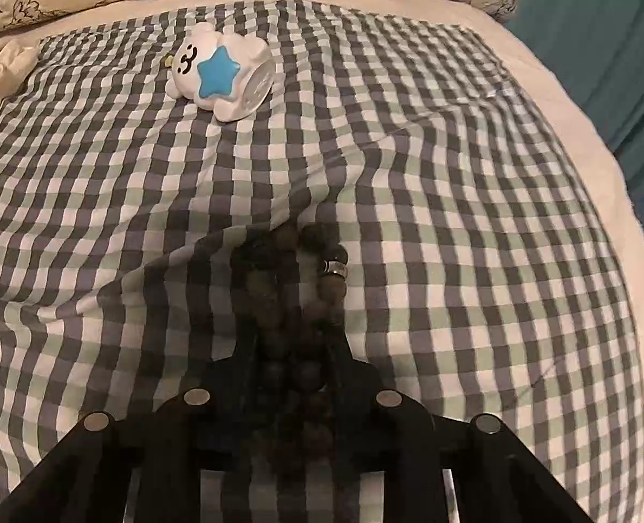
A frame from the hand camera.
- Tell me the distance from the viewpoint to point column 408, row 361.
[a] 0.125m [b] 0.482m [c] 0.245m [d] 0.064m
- a
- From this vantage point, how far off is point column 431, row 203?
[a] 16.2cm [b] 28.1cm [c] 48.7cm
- a
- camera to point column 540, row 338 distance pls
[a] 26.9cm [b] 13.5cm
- b
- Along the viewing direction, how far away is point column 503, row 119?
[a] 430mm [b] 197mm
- b
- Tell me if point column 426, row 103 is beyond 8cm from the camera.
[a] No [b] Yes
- b
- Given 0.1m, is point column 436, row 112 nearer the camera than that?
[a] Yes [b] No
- b
